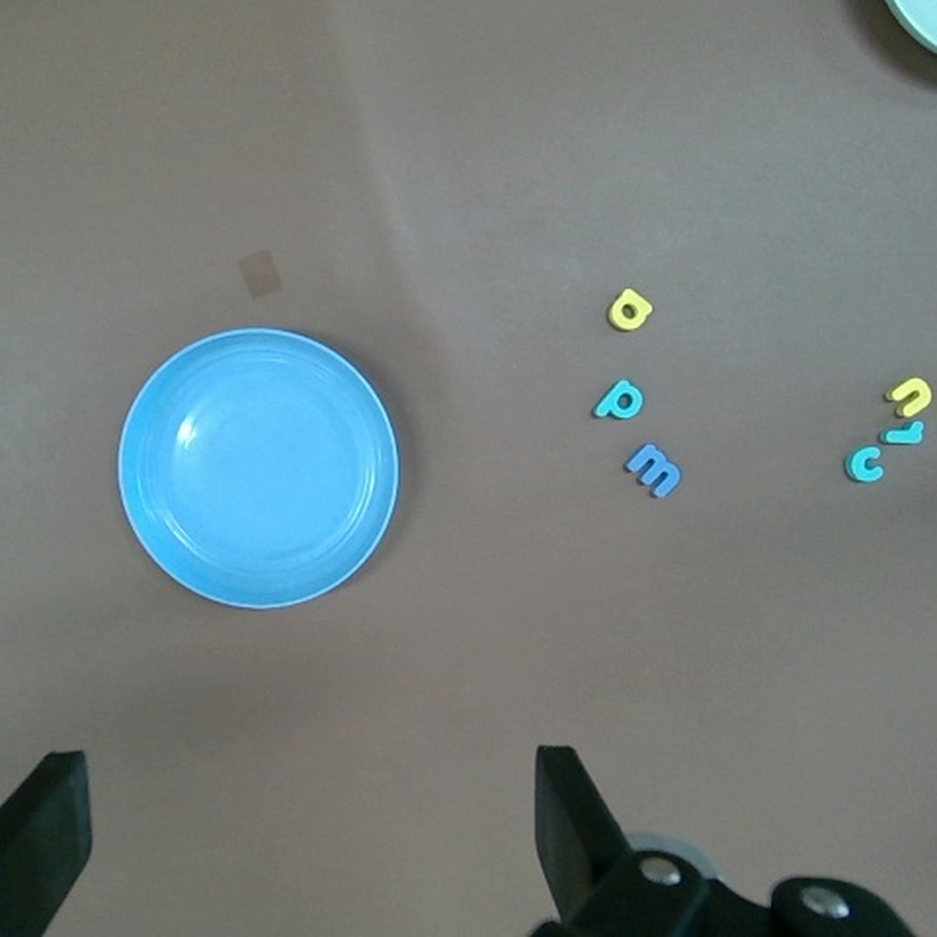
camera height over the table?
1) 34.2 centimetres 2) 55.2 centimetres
2) 55.2 centimetres
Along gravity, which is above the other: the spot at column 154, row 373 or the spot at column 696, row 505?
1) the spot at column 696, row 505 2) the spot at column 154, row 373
2) the spot at column 154, row 373
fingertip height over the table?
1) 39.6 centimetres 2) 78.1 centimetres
1) 39.6 centimetres
